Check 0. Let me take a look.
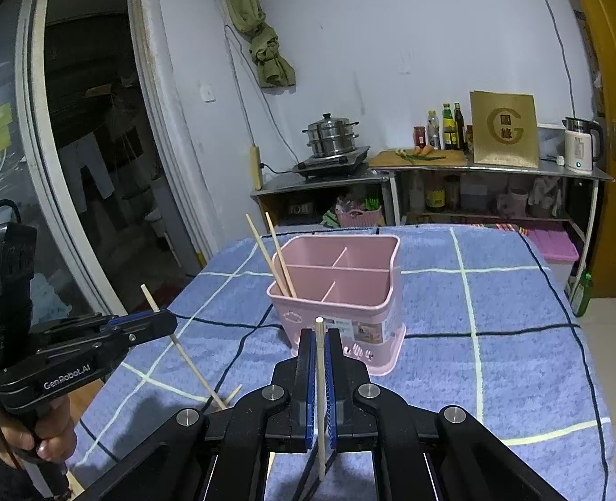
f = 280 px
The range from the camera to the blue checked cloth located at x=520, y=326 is 282 millimetres.
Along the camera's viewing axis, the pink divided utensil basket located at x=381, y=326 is 266 millimetres out.
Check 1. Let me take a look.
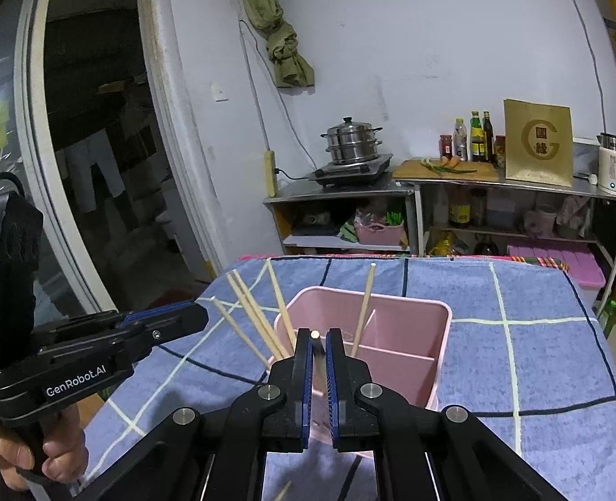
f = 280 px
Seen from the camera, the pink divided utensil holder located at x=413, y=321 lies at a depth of 229 millimetres.
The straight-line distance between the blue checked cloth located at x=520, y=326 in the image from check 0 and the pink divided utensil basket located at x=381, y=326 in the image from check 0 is 215 millimetres.
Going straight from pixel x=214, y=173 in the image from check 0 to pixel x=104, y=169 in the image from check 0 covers 1754 millimetres.
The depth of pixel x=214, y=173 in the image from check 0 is 1243 millimetres.
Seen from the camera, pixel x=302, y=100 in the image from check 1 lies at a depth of 1527 millimetres.
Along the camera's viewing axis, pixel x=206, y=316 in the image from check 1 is 166 millimetres out.
